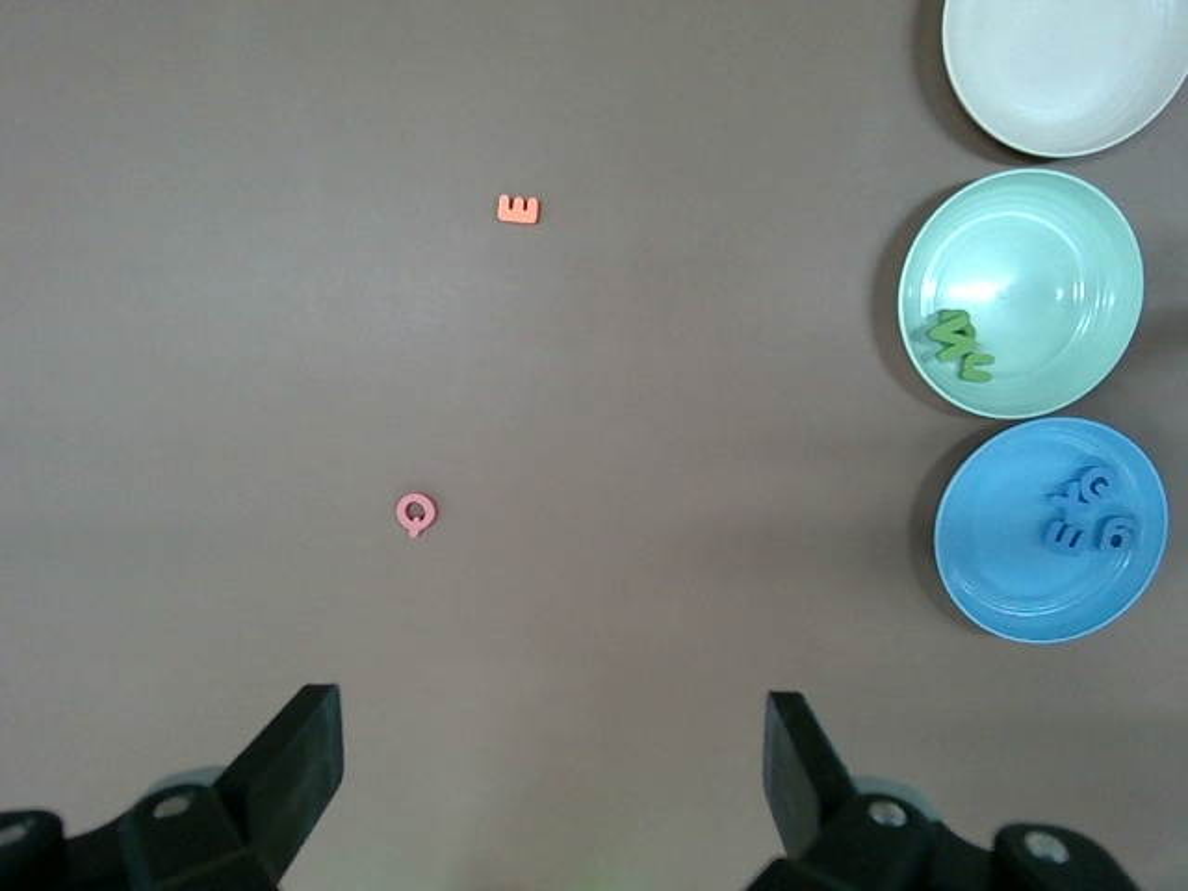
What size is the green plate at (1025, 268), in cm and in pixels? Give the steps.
Real size ≈ 19.6 cm
Edges: (1020, 169), (1020, 416)
Size in the image = 416 − 169 = 247 px
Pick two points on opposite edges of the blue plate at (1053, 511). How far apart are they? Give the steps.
Real size ≈ 19.6 cm
Edges: (1052, 418), (1052, 641)
Size in the image = 641 − 418 = 223 px
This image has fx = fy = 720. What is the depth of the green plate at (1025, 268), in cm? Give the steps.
Depth = focal length × real size / size in the image = 720 × 19.6 / 247 = 57.1 cm
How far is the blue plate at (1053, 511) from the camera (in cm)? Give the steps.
Depth = focal length × real size / size in the image = 720 × 19.6 / 223 = 63.3 cm
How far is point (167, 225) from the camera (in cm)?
59.5
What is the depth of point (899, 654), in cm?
64.7
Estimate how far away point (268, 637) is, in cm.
64.9
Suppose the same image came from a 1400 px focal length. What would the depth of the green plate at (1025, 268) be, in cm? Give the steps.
Depth = focal length × real size / size in the image = 1400 × 19.6 / 247 = 111.1 cm
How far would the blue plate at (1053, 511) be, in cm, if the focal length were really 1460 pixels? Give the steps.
Depth = focal length × real size / size in the image = 1460 × 19.6 / 223 = 128.3 cm
